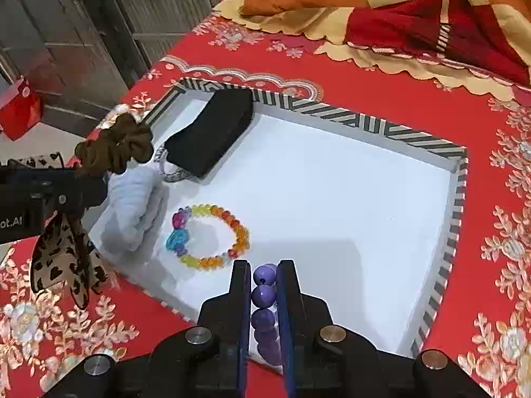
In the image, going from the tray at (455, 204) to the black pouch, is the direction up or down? Up.
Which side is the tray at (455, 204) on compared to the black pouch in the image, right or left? Right.
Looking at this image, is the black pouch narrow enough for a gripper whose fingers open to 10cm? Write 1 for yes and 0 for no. 1
